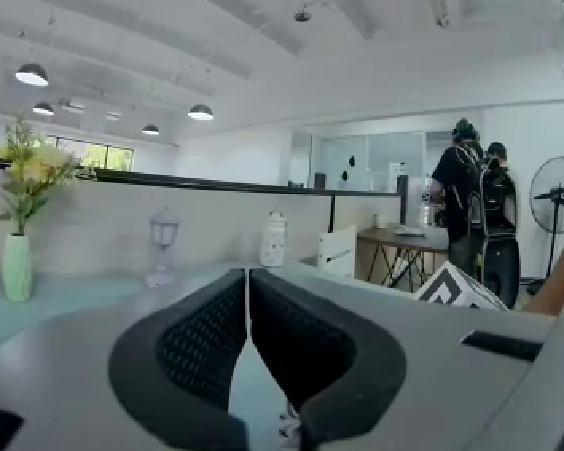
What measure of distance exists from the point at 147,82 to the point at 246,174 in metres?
3.291

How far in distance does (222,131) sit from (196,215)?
502.7 centimetres

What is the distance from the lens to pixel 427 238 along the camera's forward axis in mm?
1649

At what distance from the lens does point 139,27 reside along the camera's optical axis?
8.717 ft

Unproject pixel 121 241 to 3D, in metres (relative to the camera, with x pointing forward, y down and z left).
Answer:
(0.545, 0.061, 0.399)

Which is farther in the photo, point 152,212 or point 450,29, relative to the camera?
point 450,29

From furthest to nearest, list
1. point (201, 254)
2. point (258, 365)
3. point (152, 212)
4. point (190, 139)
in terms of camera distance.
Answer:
point (190, 139), point (201, 254), point (152, 212), point (258, 365)

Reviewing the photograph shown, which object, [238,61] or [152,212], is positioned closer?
[152,212]

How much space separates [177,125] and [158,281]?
5671 mm

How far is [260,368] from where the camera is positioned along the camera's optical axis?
353mm

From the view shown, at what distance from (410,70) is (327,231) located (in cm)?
331.1

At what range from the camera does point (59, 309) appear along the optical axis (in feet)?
1.099

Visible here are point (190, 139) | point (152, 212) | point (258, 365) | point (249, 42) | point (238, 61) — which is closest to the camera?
point (258, 365)

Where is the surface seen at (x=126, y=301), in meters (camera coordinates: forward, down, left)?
(0.436, 0.171, 0.299)

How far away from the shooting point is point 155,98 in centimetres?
467.8

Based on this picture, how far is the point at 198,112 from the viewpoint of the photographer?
402.5 centimetres

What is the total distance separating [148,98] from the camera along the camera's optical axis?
4608 mm

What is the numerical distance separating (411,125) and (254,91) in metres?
3.406

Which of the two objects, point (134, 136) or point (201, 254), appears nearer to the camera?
point (201, 254)

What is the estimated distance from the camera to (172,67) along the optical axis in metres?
4.103

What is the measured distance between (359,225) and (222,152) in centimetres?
419.7

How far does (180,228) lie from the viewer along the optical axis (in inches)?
26.51

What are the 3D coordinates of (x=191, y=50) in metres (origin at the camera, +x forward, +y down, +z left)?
(3.483, -3.240, 1.658)
